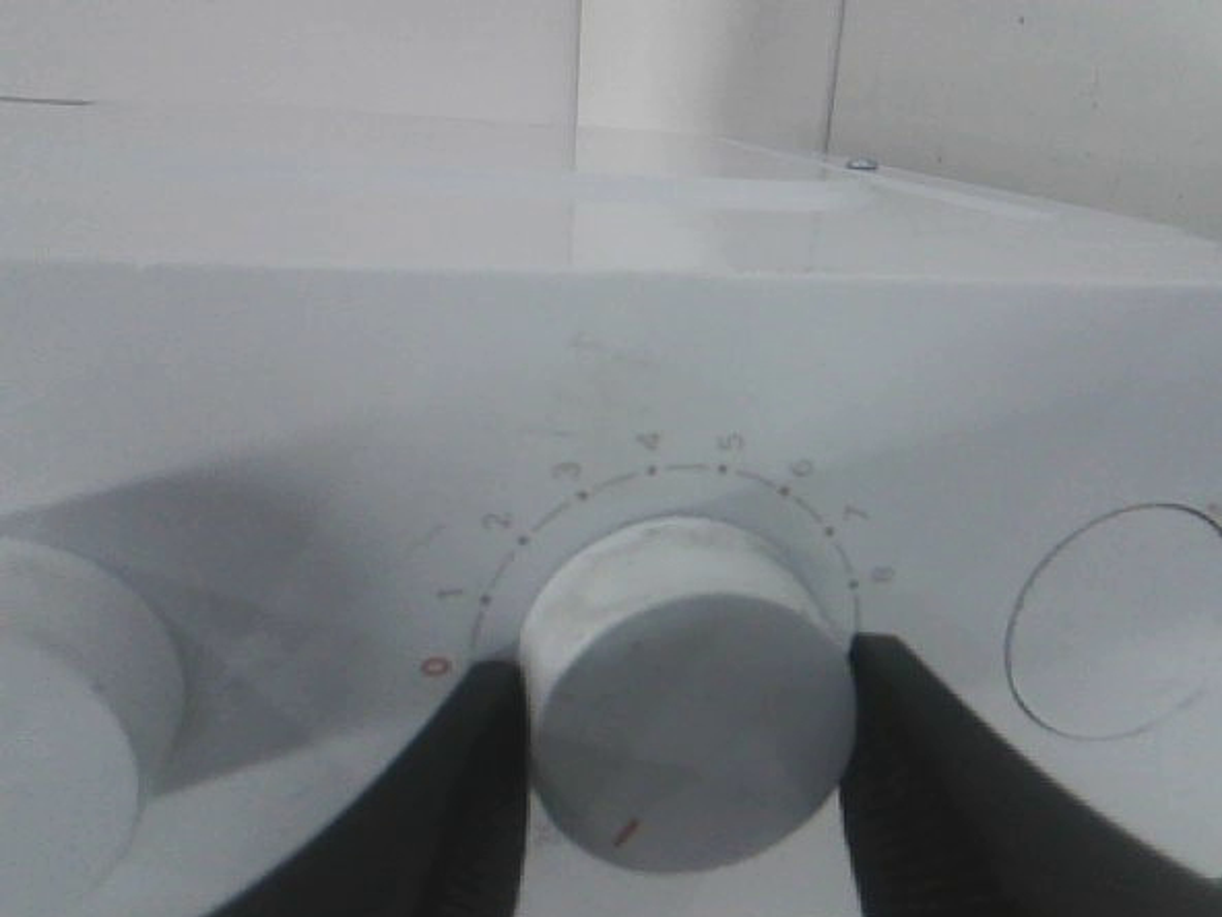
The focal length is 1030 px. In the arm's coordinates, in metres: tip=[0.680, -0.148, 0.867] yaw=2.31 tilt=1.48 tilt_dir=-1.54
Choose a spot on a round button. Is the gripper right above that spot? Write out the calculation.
Round button: at (1126, 618)
Spot straight below the gripper: (663, 725)
Offset right in the picture ≈ -0.005 m (measured in the arm's xy plane; from this camera angle, the point appears right of the landing spot)
Offset up in the picture ≈ 0.015 m
Picture right, in the arm's axes = (cos(yaw), sin(yaw)) = (cos(2.31), sin(2.31)) = (-0.674, 0.739)
Picture up, in the arm's axes = (-sin(yaw), cos(yaw)) = (-0.739, -0.674)
Move = offset right · picture right + offset up · picture up = -0.005 · (-0.674, 0.739) + 0.015 · (-0.739, -0.674) = (-0.008, -0.014) m
Target = tip + move = (0.680, -0.148) + (-0.008, -0.014) = (0.672, -0.162) m
Length of the move = √((-0.008)² + (-0.014)²) = 0.016 m
Lined up (within 0.02 m)? 0.016 < 0.02, so yes
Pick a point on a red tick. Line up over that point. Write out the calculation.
Red tick: at (632, 831)
Spot straight below the gripper: (663, 725)
Offset right in the picture ≈ 0.005 m (measured in the arm's xy plane; from this camera angle, the point appears left of the landing spot)
Offset up in the picture ≈ -0.011 m
Picture right, in the arm's axes = (cos(yaw), sin(yaw)) = (cos(2.31), sin(2.31)) = (-0.674, 0.739)
Picture up, in the arm's axes = (-sin(yaw), cos(yaw)) = (-0.739, -0.674)
Move = offset right · picture right + offset up · picture up = 0.005 · (-0.674, 0.739) + (-0.011) · (-0.739, -0.674) = (0.005, 0.011) m
Target = tip + move = (0.680, -0.148) + (0.005, 0.011) = (0.685, -0.137) m
Length of the move = √(0.005² + 0.011²) = 0.012 m
Lined up before the move (within 0.02 m)? 0.012 < 0.02, so yes
